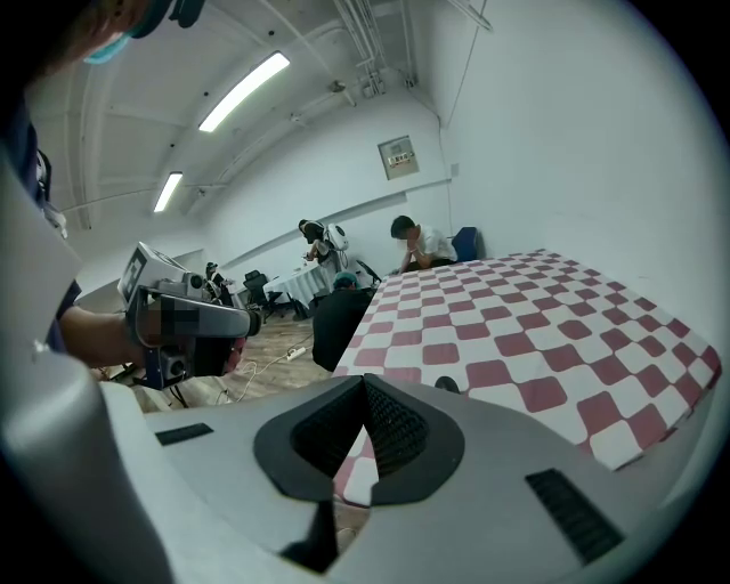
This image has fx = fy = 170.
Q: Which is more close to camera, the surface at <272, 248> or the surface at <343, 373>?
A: That's the surface at <343, 373>.
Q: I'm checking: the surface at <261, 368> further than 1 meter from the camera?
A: yes
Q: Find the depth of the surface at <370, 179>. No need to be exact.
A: I'd say 2.3 meters.
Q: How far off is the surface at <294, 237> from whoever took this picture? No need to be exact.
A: It's roughly 3.0 meters from the lens.
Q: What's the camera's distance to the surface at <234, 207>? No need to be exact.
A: It's roughly 3.0 meters from the lens.
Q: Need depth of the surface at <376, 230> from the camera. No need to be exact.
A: Around 2.6 meters.
